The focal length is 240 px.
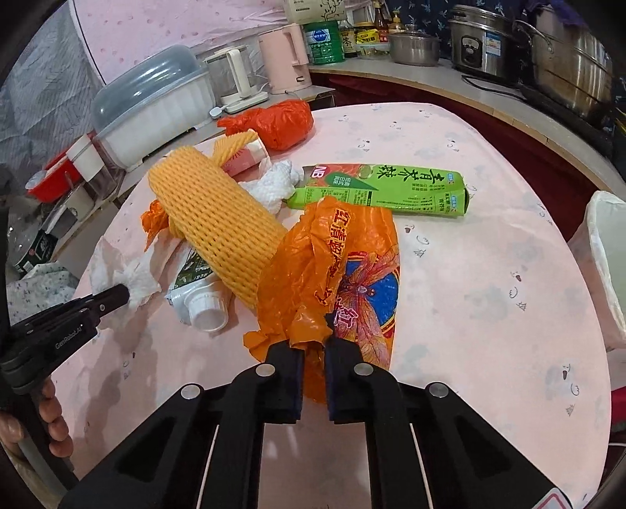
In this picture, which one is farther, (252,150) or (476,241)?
(252,150)

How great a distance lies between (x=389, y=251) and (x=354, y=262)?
0.023 m

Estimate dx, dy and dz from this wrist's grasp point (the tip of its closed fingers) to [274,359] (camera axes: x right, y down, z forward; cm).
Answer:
(-1.7, 0.1, -4.1)

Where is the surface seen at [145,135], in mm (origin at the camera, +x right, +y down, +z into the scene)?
(-493, -372, 504)

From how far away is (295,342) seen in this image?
96 millimetres

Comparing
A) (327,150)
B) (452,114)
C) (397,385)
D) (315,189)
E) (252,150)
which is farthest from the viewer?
(452,114)

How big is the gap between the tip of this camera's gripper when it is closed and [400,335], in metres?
0.055

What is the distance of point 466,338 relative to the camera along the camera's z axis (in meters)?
0.129

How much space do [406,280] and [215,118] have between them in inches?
28.72

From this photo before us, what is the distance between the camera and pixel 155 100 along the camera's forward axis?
44.5 cm

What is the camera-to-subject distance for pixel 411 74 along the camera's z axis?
442 millimetres

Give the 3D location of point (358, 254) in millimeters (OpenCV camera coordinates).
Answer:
(25, -5, 136)

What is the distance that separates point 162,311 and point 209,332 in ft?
0.217

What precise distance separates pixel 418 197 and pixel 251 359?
0.183m

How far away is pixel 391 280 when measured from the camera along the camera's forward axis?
13.4cm

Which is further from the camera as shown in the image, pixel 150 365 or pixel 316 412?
pixel 150 365

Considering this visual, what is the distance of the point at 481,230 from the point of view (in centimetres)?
17.4

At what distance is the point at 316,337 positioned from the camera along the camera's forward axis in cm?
9.8

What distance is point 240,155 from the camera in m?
0.259

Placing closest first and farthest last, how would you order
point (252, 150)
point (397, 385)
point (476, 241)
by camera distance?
point (397, 385) → point (476, 241) → point (252, 150)

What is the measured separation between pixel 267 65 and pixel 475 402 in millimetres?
917

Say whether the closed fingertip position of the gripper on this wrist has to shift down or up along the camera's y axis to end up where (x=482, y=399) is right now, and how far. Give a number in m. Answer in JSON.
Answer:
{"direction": "down", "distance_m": 0.046}

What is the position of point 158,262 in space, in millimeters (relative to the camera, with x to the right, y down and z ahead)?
(-146, 0, 193)

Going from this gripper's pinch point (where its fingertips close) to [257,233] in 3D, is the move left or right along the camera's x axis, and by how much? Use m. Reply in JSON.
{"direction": "left", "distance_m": 0.040}

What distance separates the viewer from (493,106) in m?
0.284

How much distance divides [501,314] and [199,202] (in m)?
0.221
